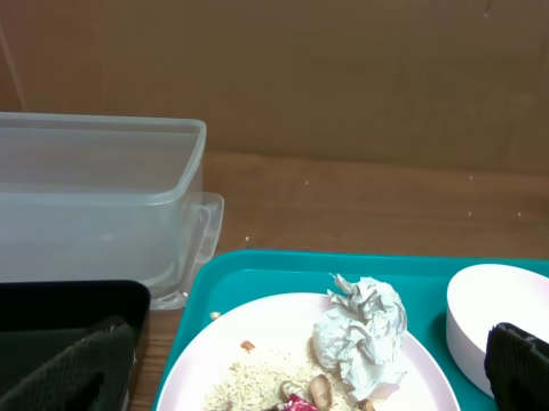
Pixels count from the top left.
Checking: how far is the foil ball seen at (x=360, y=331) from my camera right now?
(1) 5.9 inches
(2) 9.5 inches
2

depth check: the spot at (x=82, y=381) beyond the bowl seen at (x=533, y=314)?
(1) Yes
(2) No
2

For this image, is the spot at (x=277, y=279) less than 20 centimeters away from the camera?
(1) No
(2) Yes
1

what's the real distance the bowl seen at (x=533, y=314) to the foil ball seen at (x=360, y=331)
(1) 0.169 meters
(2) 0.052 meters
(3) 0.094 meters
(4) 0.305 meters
1

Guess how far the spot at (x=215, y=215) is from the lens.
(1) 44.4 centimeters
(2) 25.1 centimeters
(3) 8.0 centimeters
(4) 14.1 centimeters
1

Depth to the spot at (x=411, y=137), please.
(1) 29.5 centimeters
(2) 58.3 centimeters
2

